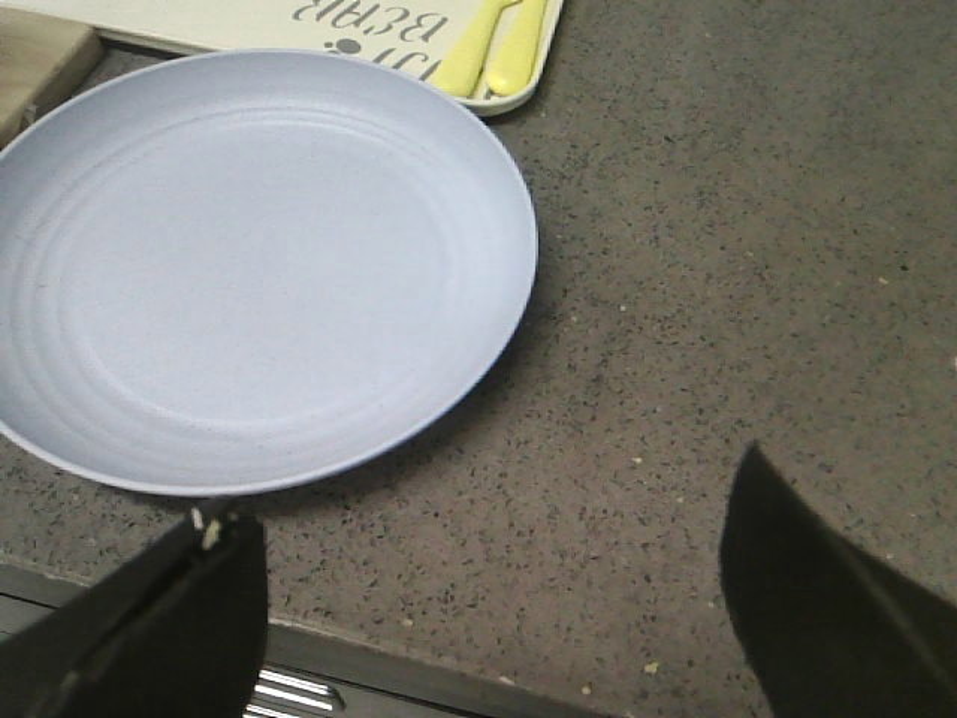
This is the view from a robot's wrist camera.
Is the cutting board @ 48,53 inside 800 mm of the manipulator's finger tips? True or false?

True

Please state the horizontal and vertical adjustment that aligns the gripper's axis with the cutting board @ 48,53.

213 mm to the left and 76 mm up

